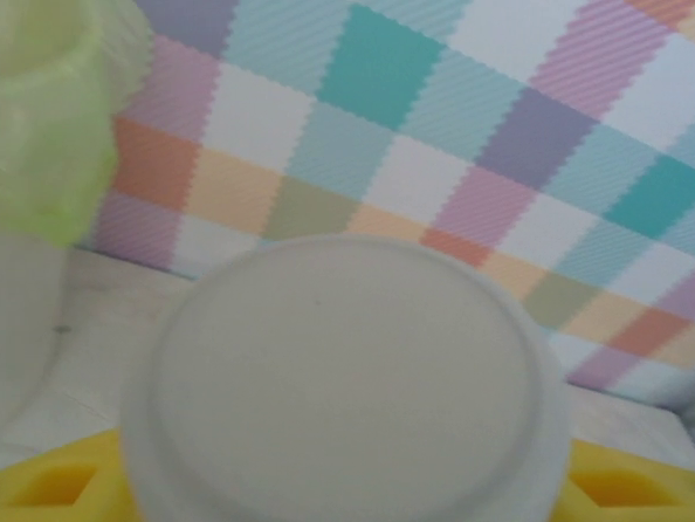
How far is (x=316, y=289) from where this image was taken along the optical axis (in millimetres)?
76

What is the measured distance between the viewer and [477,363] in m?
0.066

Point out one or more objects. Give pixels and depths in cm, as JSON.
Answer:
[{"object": "held bottle", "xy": [343, 398], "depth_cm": 6.1}]

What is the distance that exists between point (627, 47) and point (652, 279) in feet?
1.044

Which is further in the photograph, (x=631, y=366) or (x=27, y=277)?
(x=631, y=366)

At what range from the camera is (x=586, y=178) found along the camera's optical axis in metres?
0.495

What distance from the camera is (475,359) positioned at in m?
0.066

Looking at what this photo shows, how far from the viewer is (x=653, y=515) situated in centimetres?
5.7

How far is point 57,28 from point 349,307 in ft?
1.040

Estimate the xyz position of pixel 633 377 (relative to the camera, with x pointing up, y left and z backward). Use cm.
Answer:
(-18.6, -45.8, -73.6)

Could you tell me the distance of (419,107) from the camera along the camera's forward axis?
0.437 m

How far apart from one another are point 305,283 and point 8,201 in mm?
184

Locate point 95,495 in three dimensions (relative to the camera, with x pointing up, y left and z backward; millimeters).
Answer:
(-32, 34, -60)

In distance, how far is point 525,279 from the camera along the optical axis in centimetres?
58.7

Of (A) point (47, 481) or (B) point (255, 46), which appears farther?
(B) point (255, 46)

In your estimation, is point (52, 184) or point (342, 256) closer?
point (342, 256)

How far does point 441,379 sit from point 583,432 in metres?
0.699

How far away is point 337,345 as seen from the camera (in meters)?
0.067
